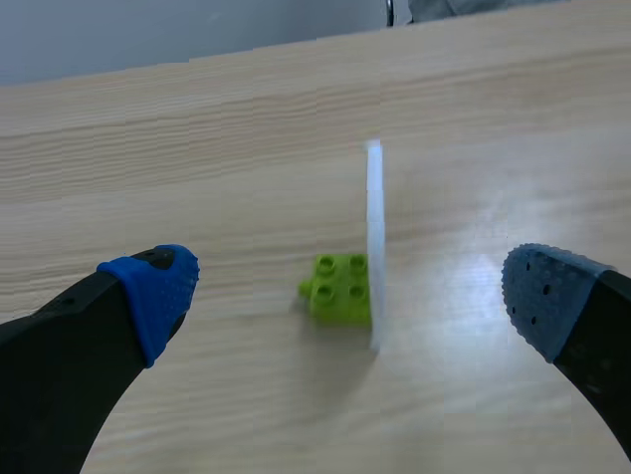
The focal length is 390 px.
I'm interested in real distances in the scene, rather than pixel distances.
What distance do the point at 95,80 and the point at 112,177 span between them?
142mm

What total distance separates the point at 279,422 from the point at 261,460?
1.8 cm

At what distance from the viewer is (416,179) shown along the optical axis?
257mm

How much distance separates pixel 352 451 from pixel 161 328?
12.7 centimetres

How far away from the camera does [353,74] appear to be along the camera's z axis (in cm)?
32.3

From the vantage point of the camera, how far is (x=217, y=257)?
248 millimetres

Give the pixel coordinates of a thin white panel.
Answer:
[374,228]

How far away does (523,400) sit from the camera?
180 millimetres

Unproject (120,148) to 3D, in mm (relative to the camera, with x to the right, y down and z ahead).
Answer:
(-157, -71, 318)

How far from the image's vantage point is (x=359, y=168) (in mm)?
269

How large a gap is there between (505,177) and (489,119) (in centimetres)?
5.3

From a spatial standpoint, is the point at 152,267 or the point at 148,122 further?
the point at 148,122

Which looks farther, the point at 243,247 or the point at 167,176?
the point at 167,176

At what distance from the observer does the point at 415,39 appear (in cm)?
33.6

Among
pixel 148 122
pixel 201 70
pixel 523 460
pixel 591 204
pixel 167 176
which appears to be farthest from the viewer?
pixel 201 70

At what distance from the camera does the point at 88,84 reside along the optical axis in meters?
0.375

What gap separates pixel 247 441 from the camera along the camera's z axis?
188 mm

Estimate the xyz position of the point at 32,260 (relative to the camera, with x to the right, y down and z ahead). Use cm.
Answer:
(-19.7, 1.6, 27.1)

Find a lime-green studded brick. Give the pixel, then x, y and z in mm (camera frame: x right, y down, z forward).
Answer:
(332, 287), at (9, 26, 205)
